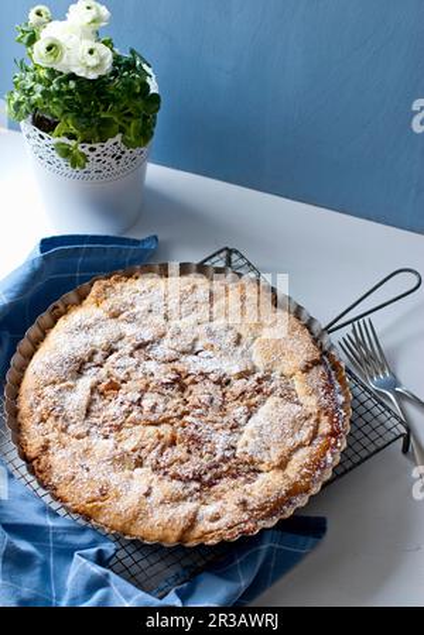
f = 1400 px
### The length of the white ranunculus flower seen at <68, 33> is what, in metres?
0.05 metres.

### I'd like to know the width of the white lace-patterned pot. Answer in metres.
0.12 metres.

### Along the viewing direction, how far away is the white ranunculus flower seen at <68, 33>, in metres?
1.28 metres.

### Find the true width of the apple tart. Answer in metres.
0.29 metres.

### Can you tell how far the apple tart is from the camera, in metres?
1.21 metres.

